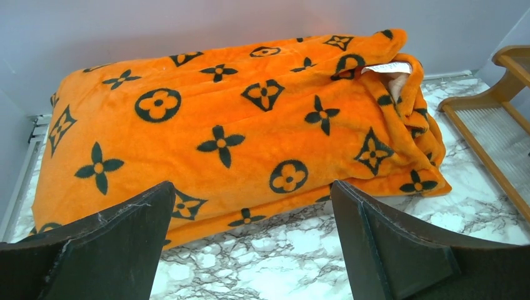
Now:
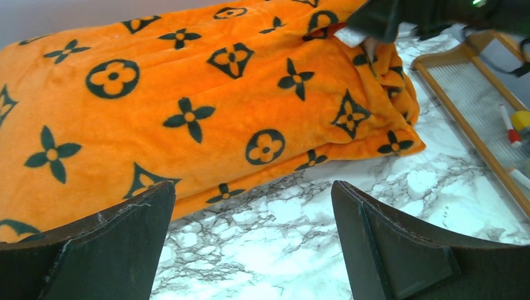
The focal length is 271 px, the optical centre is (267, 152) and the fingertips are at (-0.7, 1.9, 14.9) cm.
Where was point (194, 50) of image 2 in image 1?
[230, 84]
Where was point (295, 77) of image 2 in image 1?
[321, 113]
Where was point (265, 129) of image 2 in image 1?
[289, 160]
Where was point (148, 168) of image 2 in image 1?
[179, 187]
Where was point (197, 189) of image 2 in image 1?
[220, 211]
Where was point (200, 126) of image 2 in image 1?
[230, 152]
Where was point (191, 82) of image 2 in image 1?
[225, 112]
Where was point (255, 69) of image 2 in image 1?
[284, 104]
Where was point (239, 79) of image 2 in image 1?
[269, 112]
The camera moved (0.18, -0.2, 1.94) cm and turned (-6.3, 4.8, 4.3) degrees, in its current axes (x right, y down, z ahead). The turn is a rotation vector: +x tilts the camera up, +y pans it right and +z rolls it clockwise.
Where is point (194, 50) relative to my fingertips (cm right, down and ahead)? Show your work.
Same point in image 1: (230, 84)
Lens distortion: small
Without the rotation = (230, 84) rotated by (6.3, -4.8, -4.3) degrees = (198, 54)
Shift in x = 198 - 194 = 4 px, too small to triangulate
Depth ≈ 34.6 cm
Right of the camera = (x - centre x) * depth / focal length = (194 - 267) * 34.6 / 271 = -9.3 cm
Down from the camera = (y - centre y) * depth / focal length = (50 - 152) * 34.6 / 271 = -13.0 cm
From the fingertips = (right, down, depth) - fingertips = (-9.3, -13.0, 34.6) - (-0.7, 1.9, 14.9) = (-8.6, -14.9, 19.7) cm
Between the fingers? no
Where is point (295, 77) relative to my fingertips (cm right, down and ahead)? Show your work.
Same point in image 1: (321, 113)
Lens distortion: small
Without the rotation = (321, 113) rotated by (6.3, -4.8, -4.3) degrees = (294, 80)
Shift in y = 80 - 77 = 3 px, too small to triangulate
Depth ≈ 34.4 cm
Right of the camera = (x - centre x) * depth / focal length = (295 - 267) * 34.4 / 271 = 3.6 cm
Down from the camera = (y - centre y) * depth / focal length = (77 - 152) * 34.4 / 271 = -9.5 cm
From the fingertips = (right, down, depth) - fingertips = (3.6, -9.5, 34.4) - (-0.7, 1.9, 14.9) = (4.3, -11.4, 19.5) cm
Between the fingers? no
